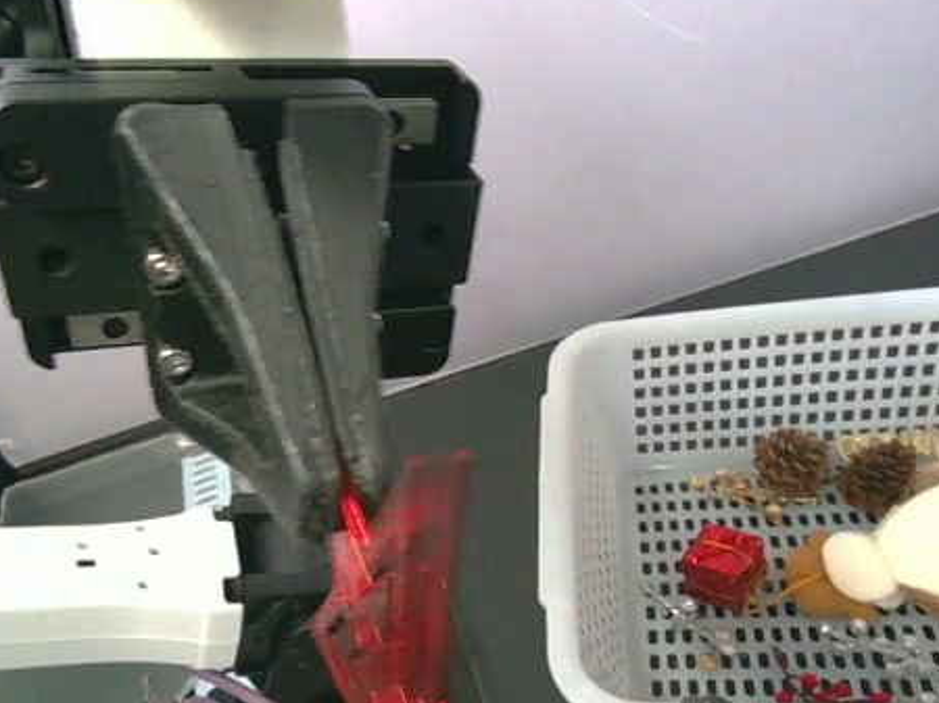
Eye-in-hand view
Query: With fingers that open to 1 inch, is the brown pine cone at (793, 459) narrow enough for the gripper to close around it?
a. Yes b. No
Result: b. No
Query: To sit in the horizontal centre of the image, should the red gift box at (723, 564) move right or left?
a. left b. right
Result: a. left
